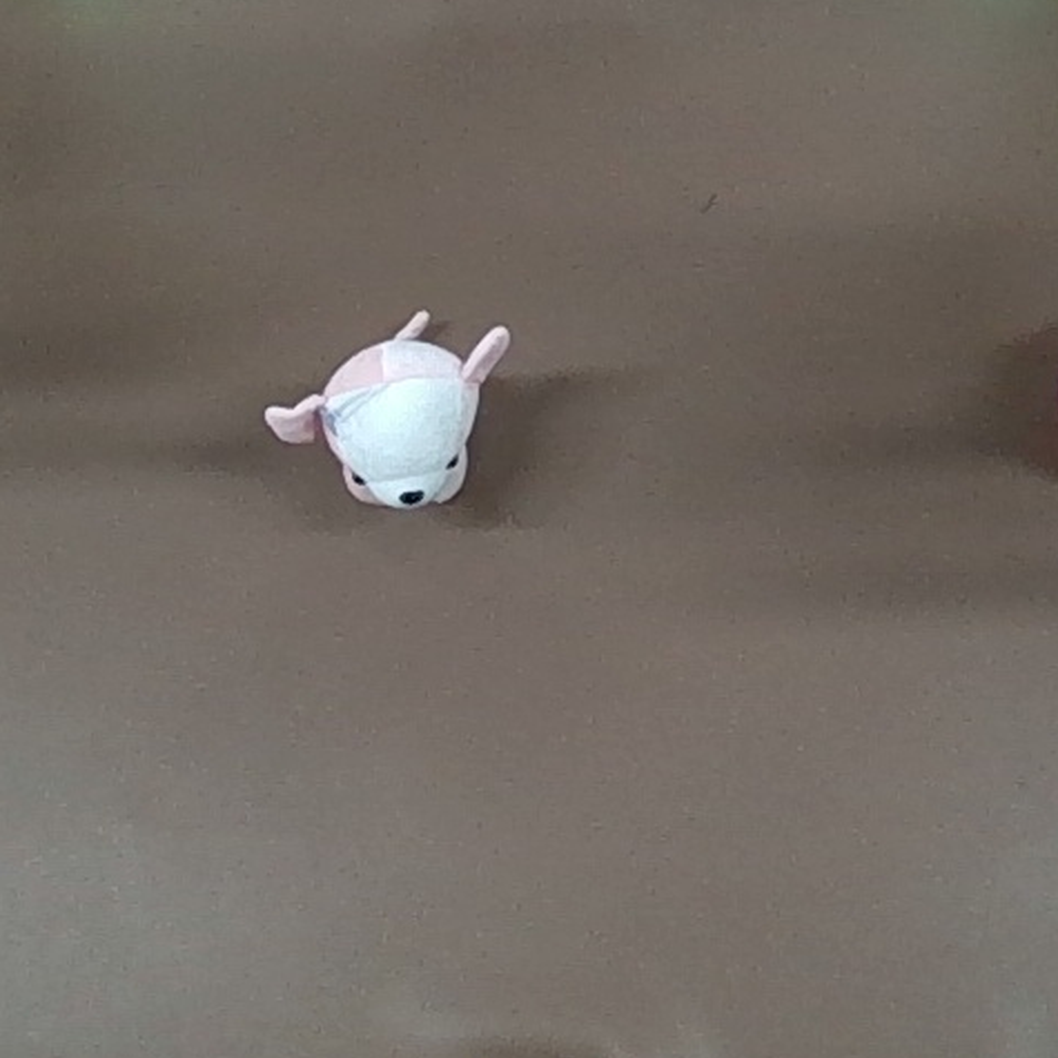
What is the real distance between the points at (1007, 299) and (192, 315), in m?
0.647
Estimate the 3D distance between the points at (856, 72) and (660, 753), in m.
0.591
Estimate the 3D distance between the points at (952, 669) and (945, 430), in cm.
18.1
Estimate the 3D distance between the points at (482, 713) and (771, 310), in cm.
38.7
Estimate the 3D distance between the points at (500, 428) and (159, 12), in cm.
48.4
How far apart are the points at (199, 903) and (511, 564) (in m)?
0.320
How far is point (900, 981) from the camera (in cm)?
98.6
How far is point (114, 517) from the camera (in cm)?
111.2
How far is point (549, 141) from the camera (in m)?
1.218
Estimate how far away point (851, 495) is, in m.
1.105
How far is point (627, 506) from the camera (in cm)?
110.6
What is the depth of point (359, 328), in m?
1.164
